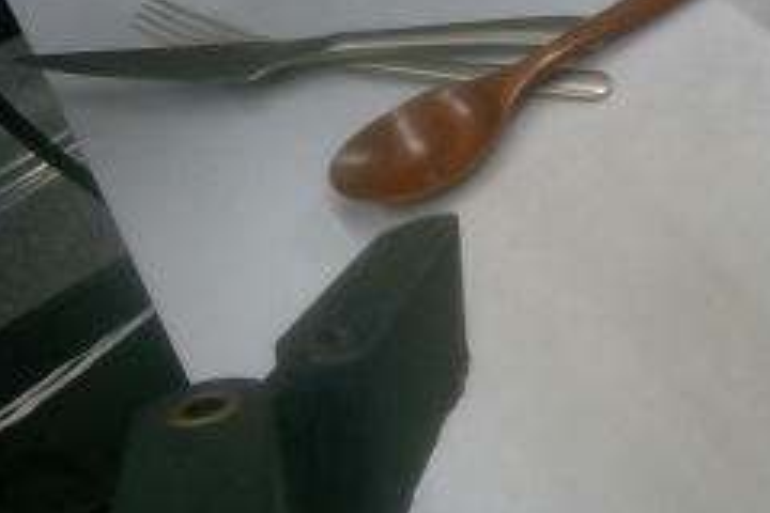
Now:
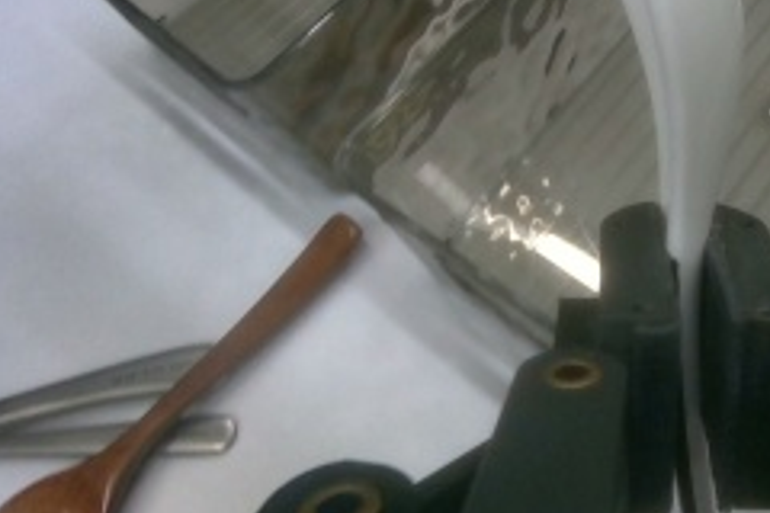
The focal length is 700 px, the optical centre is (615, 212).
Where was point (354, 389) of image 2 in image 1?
[724, 71]
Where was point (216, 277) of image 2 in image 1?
out of view
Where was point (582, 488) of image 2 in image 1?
on the gripper
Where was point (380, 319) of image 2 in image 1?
[747, 23]
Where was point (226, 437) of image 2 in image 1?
[601, 90]
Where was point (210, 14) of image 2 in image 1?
out of view
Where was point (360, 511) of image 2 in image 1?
on the gripper
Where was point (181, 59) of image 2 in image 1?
out of view
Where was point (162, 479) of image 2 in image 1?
[540, 112]
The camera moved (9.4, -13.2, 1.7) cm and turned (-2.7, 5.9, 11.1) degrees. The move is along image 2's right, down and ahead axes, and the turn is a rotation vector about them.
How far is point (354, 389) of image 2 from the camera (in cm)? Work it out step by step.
Same point in image 1: (724, 71)
Lens distortion: small
Without the rotation = (724, 71) rotated by (2.7, -5.9, -11.1) degrees = (620, 26)
Shift in y = 26 − 389 = -363 px
Pixels from centre = 26 − 212 = -186 px
Depth = (focal length × move down − pixels from centre × move ahead) / shift = (700 × (-13.2) − (-186) × 1.7) / (-363) = (-9240 − (-316.2)) / (-363) = -8923.8 / (-363) = 24.6 cm
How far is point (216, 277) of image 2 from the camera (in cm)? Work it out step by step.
Same point in image 1: out of view, so can't triangulate
Depth ≈ 27.1 cm
